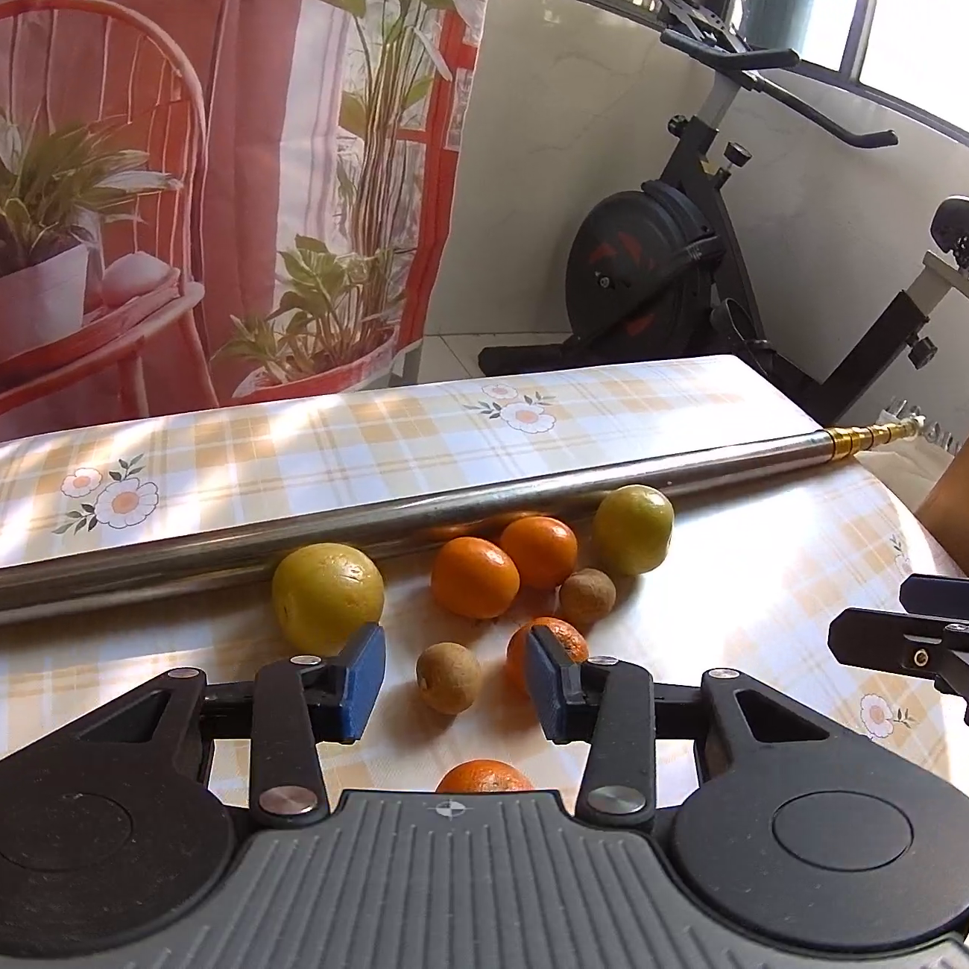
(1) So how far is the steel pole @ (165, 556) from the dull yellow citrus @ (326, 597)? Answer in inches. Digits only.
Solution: 3.1
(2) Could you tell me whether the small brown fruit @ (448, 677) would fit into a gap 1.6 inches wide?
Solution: Yep.
